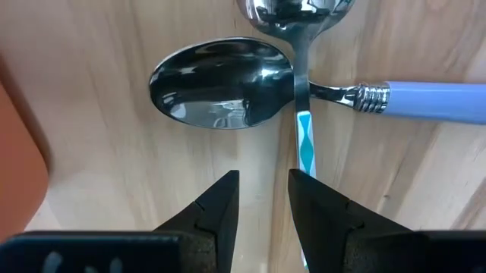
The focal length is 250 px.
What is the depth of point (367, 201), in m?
0.121
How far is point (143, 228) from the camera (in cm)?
13.8
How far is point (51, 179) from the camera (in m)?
0.122
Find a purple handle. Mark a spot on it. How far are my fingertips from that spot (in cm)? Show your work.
Where the fingertips would meet: pixel (267, 181), depth ≈ 11.0 cm
Purple handle: pixel (446, 101), depth ≈ 8.7 cm
Forward = object depth - fingertip depth = 8.7 - 11.0 = -2.3 cm
Right of the fingertips ≈ 6.2 cm
Down from the fingertips ≈ -3.2 cm
Straight-line distance = sqrt(forward^2 + right^2 + down^2) = sqrt((-2.3)^2 + 6.2^2 + (-3.2)^2) = 7.3 cm
